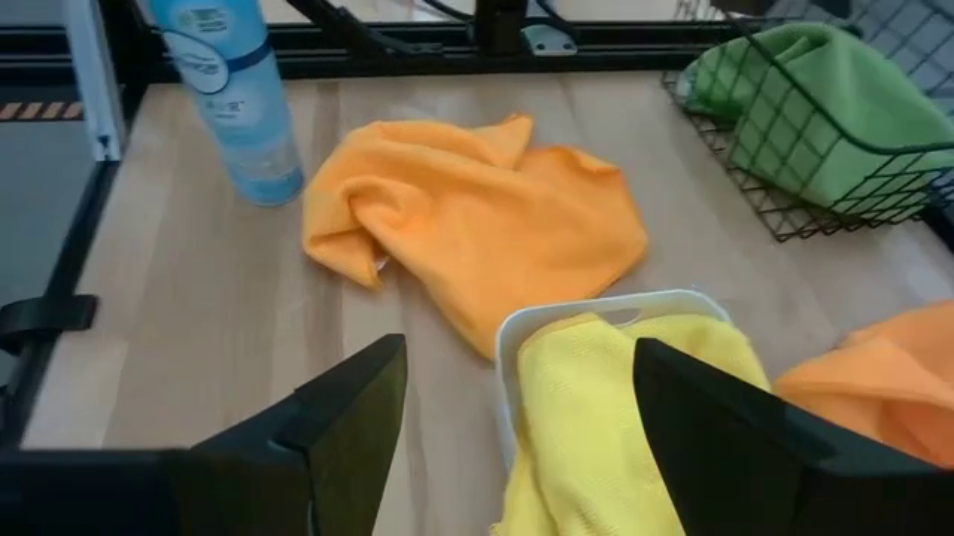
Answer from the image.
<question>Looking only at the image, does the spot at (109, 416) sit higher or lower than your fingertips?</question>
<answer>In the image, the spot at (109, 416) appears lower than the fingertips.</answer>
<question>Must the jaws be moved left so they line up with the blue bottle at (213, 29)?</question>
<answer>Yes.</answer>
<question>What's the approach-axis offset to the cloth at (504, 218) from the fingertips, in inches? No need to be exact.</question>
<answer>It's 11 inches.</answer>
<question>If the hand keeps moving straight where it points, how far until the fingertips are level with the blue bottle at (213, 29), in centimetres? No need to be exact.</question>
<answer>Looks like 21 centimetres.</answer>
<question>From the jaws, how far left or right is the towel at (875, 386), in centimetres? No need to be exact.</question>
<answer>23 centimetres to the right or so.</answer>
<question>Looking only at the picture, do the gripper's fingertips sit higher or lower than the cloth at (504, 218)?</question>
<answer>In the picture, the gripper's fingertips appear lower than the cloth at (504, 218).</answer>
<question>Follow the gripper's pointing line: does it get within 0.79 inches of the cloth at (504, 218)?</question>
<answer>No.</answer>
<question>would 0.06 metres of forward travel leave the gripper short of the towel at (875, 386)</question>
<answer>Yes.</answer>
